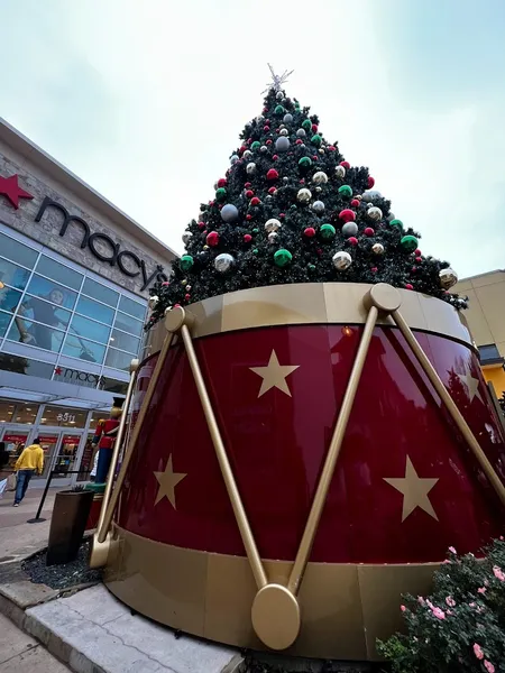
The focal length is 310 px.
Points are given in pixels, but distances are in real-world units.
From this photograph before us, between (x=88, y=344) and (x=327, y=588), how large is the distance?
16254 mm

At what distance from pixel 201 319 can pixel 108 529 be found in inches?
93.9

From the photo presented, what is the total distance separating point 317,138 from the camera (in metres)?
5.39

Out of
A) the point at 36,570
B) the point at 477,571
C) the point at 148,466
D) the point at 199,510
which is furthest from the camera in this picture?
the point at 36,570

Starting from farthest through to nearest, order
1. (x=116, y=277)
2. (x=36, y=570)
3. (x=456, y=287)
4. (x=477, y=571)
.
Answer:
1. (x=116, y=277)
2. (x=456, y=287)
3. (x=36, y=570)
4. (x=477, y=571)

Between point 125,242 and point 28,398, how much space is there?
398 inches

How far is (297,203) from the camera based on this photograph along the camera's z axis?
13.8ft

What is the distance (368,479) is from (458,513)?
0.80 meters

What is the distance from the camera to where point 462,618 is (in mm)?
1666

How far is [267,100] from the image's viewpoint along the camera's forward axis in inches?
267

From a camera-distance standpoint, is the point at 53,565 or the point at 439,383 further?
the point at 53,565

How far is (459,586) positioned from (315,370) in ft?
5.56

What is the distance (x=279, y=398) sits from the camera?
8.89 feet

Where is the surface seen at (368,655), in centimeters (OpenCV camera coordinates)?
(78, 213, 204)

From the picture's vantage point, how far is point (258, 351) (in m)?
2.92

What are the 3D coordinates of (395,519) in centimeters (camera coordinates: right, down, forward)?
(110, 142, 236)

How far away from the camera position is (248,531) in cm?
226

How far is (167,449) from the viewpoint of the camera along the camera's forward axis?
3.04 metres

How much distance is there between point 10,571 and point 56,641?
2.06m

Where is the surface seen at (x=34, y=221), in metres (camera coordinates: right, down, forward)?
(-10.24, -5.40, 14.33)

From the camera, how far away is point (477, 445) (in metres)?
2.54

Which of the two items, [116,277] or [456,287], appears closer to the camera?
[456,287]
